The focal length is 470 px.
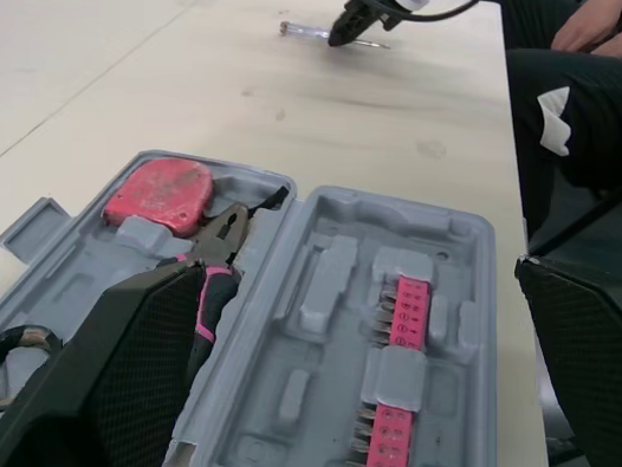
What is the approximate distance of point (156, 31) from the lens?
1.761 ft

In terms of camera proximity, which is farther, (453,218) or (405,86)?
(405,86)

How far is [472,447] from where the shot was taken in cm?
19.4

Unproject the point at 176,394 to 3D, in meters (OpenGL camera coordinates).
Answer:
(-0.025, -0.029, -0.085)

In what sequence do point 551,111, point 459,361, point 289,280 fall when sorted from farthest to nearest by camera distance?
1. point 551,111
2. point 289,280
3. point 459,361

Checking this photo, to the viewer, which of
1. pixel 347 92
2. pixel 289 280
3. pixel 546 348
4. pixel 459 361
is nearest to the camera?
pixel 546 348

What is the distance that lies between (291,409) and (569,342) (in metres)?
0.154

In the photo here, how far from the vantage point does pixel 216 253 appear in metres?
0.271

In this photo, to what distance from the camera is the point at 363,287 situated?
0.259 meters

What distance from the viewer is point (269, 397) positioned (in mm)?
214

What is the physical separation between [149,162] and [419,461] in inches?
9.75

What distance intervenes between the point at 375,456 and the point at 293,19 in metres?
0.509

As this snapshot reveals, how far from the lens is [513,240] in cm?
29.9

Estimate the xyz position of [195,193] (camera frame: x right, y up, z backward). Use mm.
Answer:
(-75, 26, -302)

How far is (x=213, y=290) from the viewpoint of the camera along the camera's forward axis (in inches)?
9.82

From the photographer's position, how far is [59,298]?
25.4 cm

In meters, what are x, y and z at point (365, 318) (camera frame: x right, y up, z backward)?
(0.029, -0.045, -0.245)

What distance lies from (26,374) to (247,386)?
105mm

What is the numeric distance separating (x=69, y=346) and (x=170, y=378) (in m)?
0.023

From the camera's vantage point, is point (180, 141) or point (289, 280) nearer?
point (289, 280)

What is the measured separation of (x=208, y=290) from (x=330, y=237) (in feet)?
0.268

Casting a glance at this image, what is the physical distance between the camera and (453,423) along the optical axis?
0.676 ft
